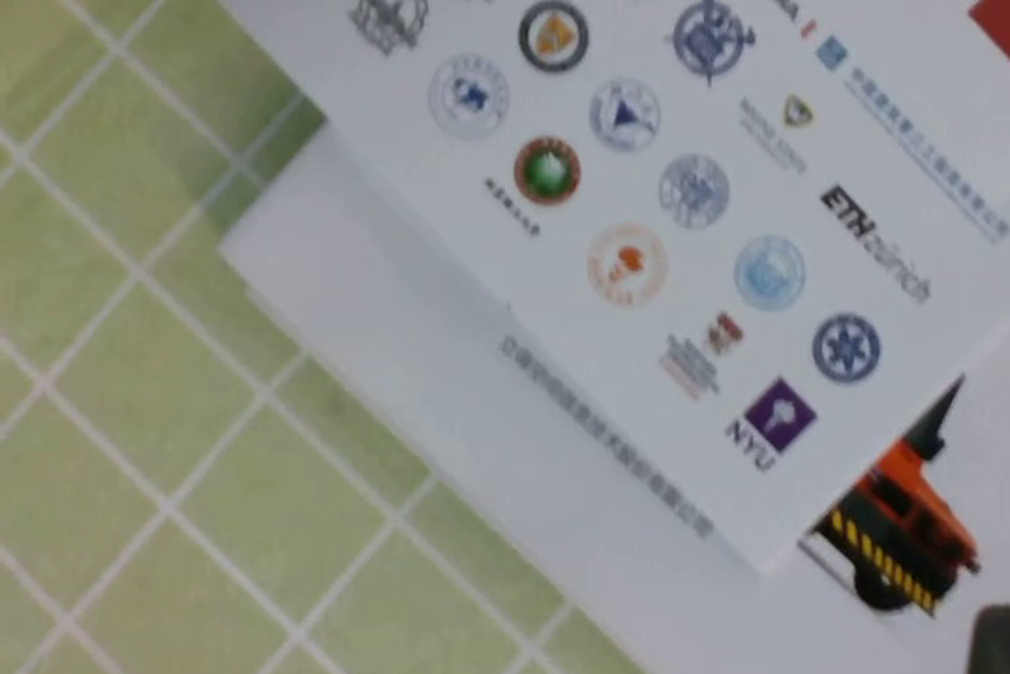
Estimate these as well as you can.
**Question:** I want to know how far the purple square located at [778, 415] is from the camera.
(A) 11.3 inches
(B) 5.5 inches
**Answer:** (A) 11.3 inches

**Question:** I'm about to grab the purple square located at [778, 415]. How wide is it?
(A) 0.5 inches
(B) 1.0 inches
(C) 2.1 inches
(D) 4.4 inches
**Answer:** (A) 0.5 inches

